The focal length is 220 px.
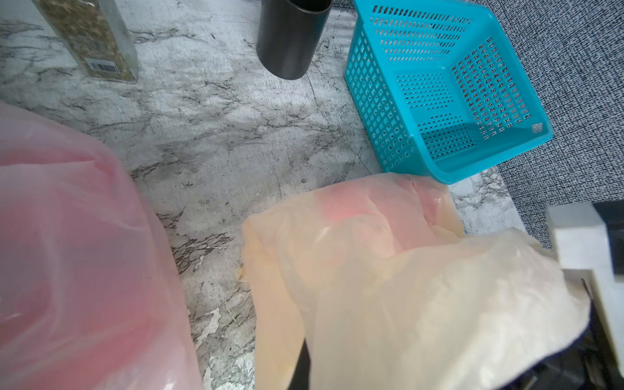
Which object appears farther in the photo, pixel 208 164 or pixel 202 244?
pixel 208 164

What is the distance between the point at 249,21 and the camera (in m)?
0.32

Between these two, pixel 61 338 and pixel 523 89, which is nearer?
pixel 61 338

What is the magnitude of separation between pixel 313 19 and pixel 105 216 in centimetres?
25.5

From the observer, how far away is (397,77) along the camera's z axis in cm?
40.9

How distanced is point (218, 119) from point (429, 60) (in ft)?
1.39

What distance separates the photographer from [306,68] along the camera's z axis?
315mm

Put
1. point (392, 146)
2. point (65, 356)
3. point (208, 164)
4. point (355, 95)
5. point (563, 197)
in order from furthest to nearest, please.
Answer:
1. point (563, 197)
2. point (355, 95)
3. point (392, 146)
4. point (208, 164)
5. point (65, 356)

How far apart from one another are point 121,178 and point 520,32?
69.8cm

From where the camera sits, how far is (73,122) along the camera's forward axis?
8.14 inches

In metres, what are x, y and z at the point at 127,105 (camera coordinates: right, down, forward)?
(-0.200, -0.092, 0.228)

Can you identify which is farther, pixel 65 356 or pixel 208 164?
pixel 208 164

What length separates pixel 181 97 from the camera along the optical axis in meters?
0.25

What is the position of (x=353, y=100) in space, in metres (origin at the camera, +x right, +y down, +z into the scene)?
(0.056, -0.150, 0.353)

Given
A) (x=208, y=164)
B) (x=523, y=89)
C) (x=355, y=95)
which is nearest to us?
(x=208, y=164)

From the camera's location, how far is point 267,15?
251mm

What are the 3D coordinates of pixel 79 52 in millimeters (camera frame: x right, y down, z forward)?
(-212, -121, 193)

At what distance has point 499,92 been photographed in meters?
0.42

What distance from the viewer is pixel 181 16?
0.906ft

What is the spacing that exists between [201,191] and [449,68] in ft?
1.75

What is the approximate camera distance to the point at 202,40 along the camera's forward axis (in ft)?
0.92

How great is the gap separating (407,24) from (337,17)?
127 mm

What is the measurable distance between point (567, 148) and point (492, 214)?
20.0cm
